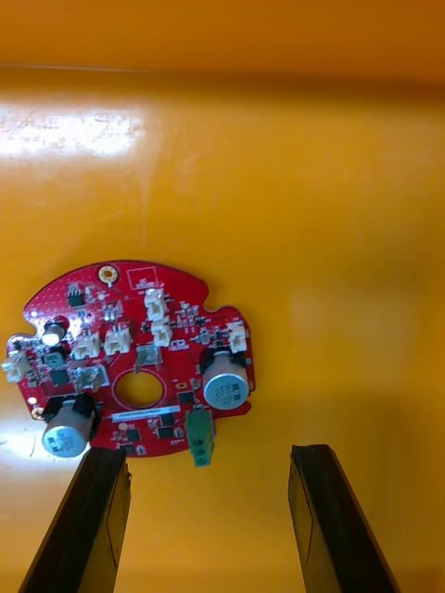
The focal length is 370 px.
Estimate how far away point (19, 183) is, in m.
0.130
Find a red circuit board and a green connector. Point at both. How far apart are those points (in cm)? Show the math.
Red circuit board: pixel (178, 367), depth ≈ 14.1 cm
Green connector: pixel (199, 429), depth ≈ 14.4 cm
Offset in the image plane ≈ 2.7 cm
Depth offset = 14.4 − 14.1 = 0.3 cm
Distance = √(offset in the image plane² + depth offset²) = √(2.7² + 0.3²) = 2.7 cm
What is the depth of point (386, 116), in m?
0.126
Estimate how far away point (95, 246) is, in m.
0.137
